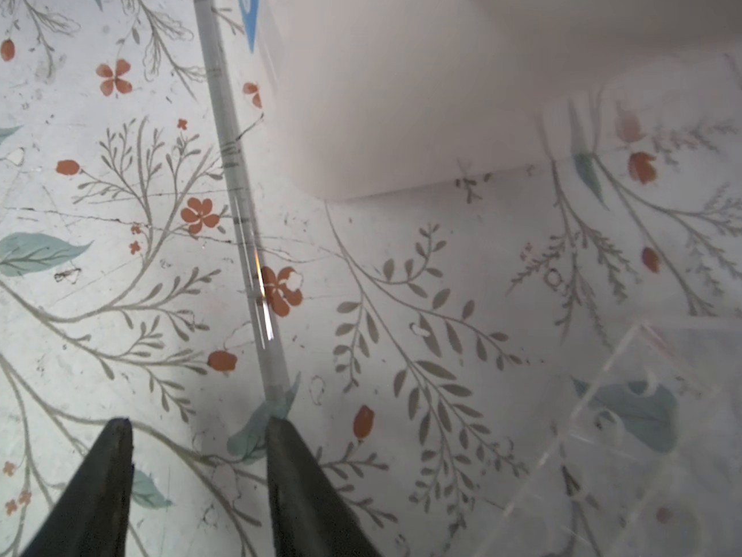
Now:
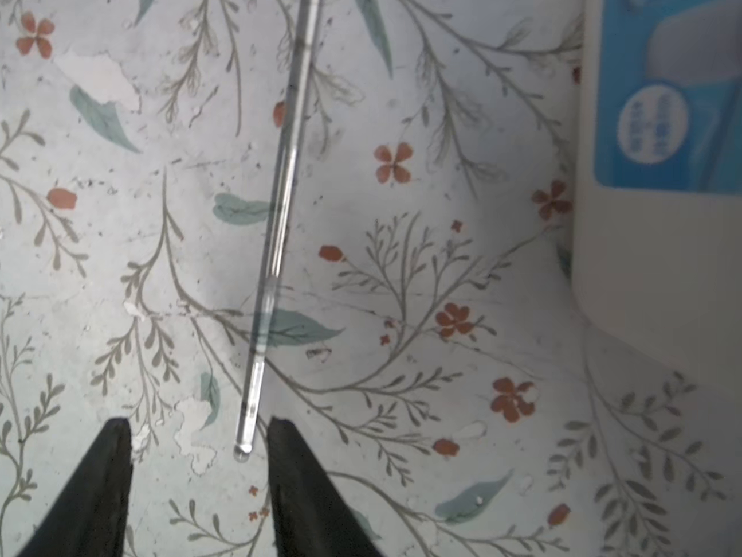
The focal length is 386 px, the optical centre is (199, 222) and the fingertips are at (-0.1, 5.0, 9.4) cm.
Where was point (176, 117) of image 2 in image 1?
out of view
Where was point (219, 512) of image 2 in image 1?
out of view
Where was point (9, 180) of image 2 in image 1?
out of view
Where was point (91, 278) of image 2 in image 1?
out of view
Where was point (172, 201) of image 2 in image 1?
out of view
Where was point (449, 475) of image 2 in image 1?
[233, 396]
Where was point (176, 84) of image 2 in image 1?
out of view
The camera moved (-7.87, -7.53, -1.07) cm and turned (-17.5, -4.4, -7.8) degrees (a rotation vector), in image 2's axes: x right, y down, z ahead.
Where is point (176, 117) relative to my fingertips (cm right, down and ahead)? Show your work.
Same point in image 1: out of view, so can't triangulate
Depth ~ 13.7 cm
Right of the camera ~ -0.8 cm
Down from the camera ~ -3.5 cm
From the fingertips = (right, down, depth) - fingertips = (-0.8, -3.5, 13.7) - (-0.1, 5.0, 9.4) = (-0.7, -8.5, 4.3) cm
If I closed now, would that point be between the fingertips? no
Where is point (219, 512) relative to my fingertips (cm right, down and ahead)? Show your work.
Same point in image 1: out of view, so can't triangulate
Depth ~ 15.5 cm
Right of the camera ~ 0.8 cm
Down from the camera ~ 10.9 cm
From the fingertips = (right, down, depth) - fingertips = (0.8, 10.9, 15.5) - (-0.1, 5.0, 9.4) = (0.9, 5.9, 6.1) cm
If I closed now, would that point be between the fingertips? no
